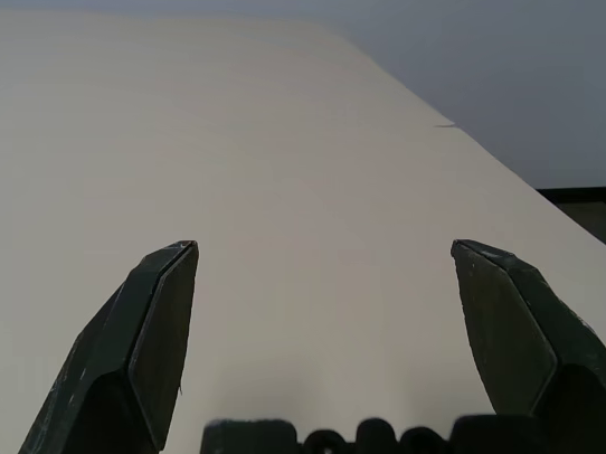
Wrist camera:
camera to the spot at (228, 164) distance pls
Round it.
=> about 38 centimetres
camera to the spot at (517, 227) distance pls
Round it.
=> about 33 centimetres
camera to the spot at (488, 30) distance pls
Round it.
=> about 104 centimetres
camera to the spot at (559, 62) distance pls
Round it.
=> about 117 centimetres
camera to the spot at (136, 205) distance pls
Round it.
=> about 31 centimetres
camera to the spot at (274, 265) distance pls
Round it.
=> about 26 centimetres
